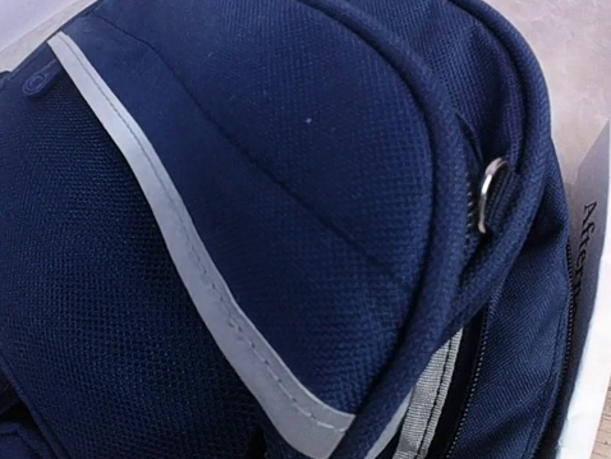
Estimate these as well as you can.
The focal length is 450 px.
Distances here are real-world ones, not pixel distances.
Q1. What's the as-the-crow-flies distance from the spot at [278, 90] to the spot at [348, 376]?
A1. 69 mm

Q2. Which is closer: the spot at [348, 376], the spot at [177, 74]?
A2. the spot at [348, 376]

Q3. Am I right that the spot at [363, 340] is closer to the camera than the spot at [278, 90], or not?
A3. yes

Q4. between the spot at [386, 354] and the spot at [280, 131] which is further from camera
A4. the spot at [280, 131]

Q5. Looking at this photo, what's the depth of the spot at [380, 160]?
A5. 89 mm

